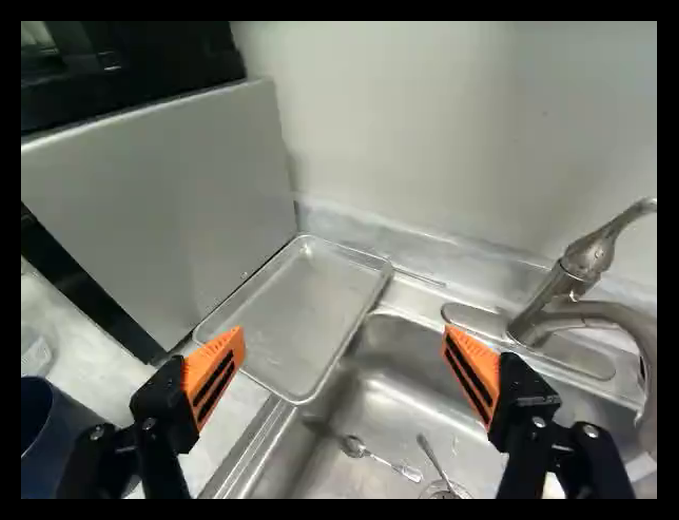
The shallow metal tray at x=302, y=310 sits 46.1 cm from the camera.
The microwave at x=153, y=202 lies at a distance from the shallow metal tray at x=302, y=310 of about 27.4 cm.
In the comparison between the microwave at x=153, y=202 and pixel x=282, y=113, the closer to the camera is the microwave at x=153, y=202.
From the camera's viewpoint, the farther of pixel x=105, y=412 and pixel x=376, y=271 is pixel x=376, y=271.
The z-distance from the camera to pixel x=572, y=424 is 38.2 cm.
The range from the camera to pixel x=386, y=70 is 38.1 cm.
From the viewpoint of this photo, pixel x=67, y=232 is 23.6 cm away.
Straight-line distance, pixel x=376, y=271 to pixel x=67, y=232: 44.9 cm.
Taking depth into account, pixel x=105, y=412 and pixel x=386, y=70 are 63.5 cm apart.
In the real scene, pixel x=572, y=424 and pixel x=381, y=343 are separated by 33.4 cm, point to point.
